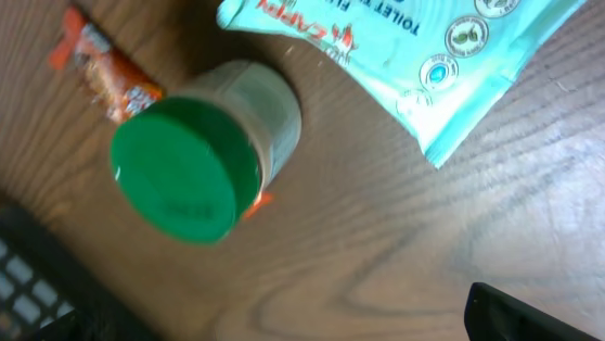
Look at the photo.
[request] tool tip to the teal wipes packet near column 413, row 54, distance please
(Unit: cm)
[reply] 11.3 centimeters
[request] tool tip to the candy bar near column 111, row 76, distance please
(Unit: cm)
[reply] 20.8 centimeters
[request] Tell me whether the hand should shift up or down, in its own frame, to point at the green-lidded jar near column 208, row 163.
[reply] up
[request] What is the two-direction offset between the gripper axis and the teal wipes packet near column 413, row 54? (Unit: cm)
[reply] right 5.2 centimeters; up 6.4 centimeters
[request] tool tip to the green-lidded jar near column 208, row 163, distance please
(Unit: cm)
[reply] 7.4 centimeters
